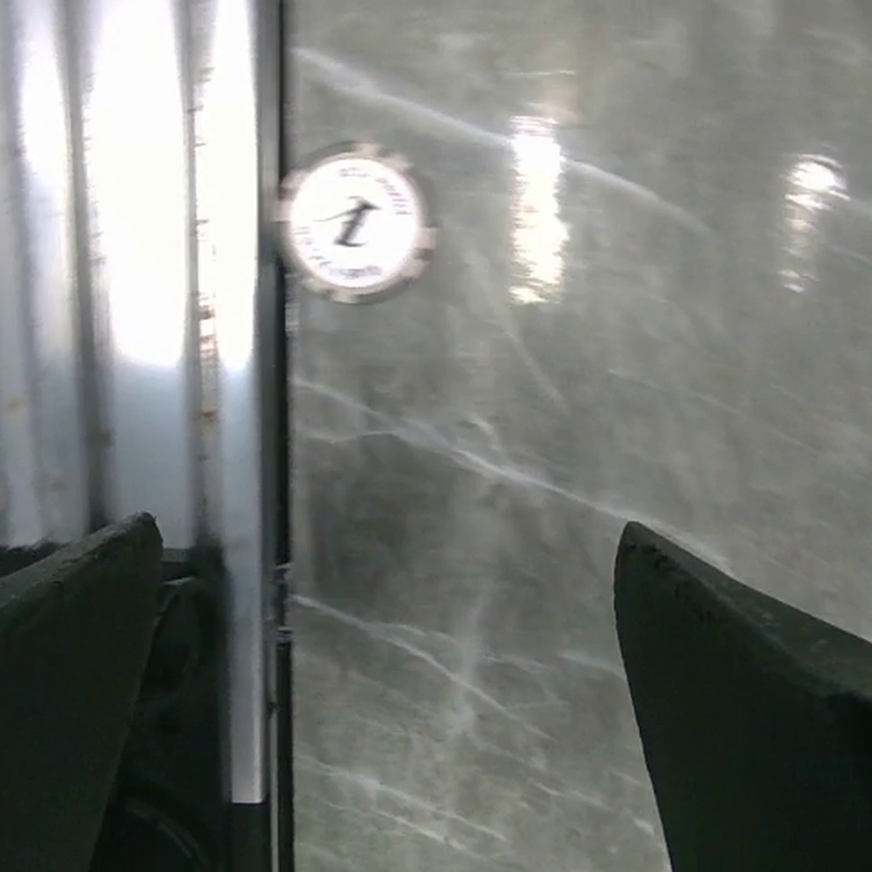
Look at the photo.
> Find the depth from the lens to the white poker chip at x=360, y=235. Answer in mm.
202 millimetres.
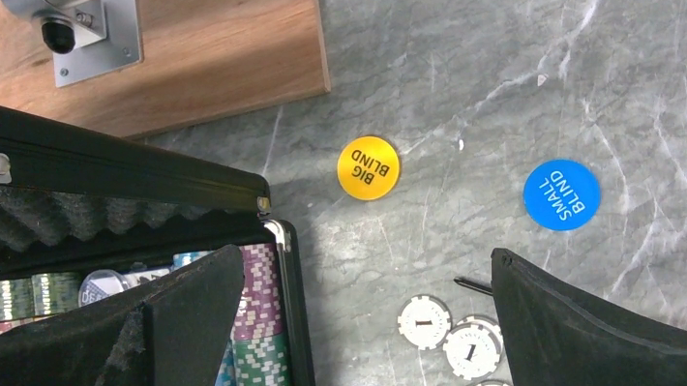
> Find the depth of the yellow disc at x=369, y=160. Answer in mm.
330 millimetres.
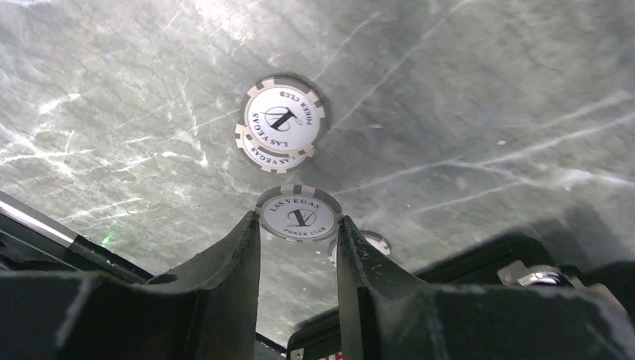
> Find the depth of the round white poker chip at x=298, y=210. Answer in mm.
141 millimetres.
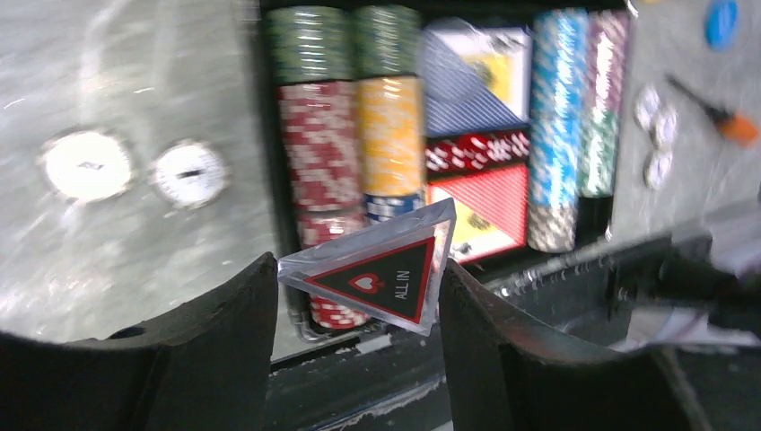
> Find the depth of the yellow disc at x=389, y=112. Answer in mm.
217 millimetres.
